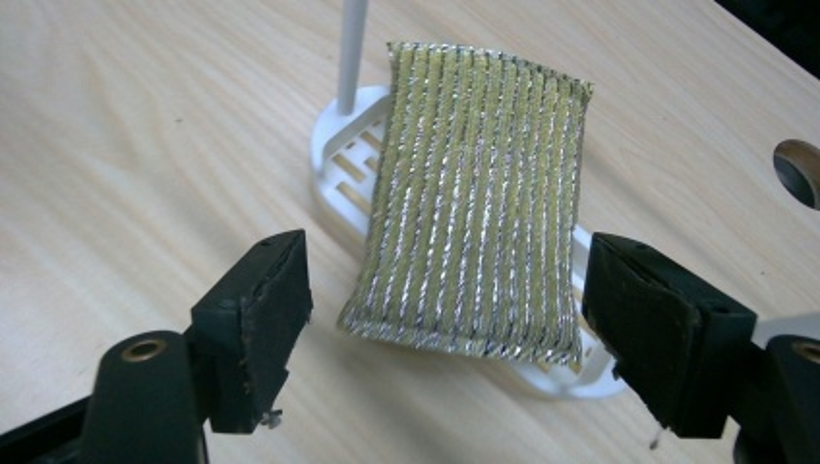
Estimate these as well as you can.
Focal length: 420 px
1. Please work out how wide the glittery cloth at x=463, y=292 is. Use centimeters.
8.1 cm
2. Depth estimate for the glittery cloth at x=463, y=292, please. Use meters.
0.153 m
